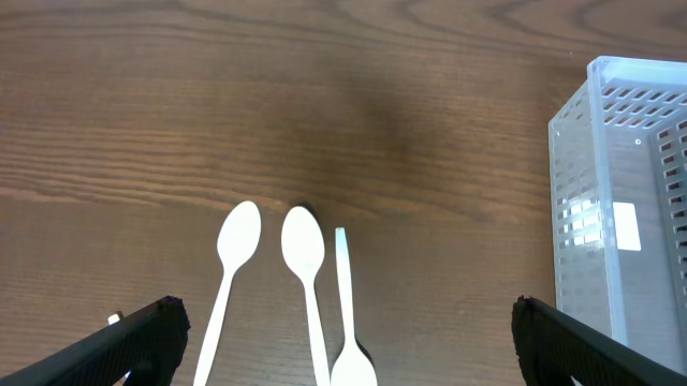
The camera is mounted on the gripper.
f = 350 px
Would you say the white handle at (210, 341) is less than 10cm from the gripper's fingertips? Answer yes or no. No.
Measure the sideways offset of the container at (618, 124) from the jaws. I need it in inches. 10.7in to the right.
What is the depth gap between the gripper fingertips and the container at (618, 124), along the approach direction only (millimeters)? 267mm.
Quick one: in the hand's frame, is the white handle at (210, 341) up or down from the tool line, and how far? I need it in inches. 6.9in down.
